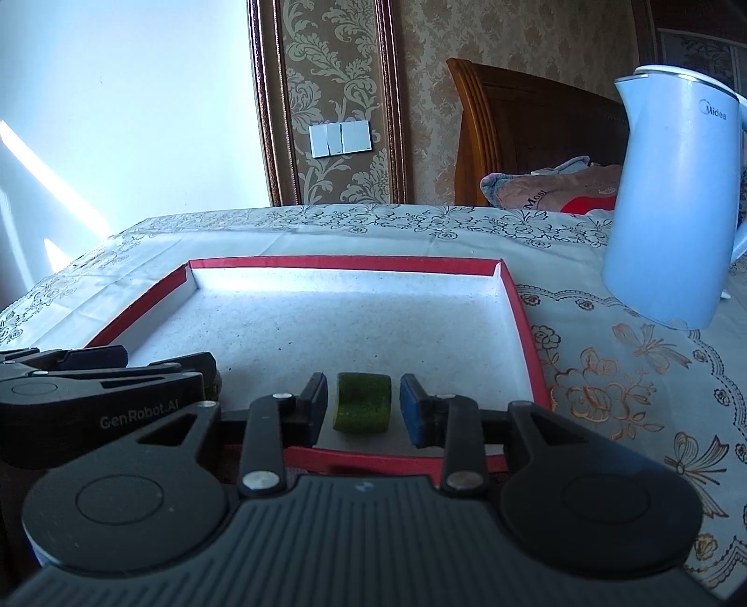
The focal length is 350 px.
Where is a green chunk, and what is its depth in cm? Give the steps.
Pixel: (364, 395)
Edges: (338, 401), (390, 405)
Apparent size = √((390 − 338)² + (405 − 401)²) = 52 px
Real size ≈ 2.6 cm
Distance = focal length × real size / apparent size = 350 × 2.6 / 52 = 17.5 cm
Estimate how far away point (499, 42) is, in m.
1.010
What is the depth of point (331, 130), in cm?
86.7
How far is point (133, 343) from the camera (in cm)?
26.3
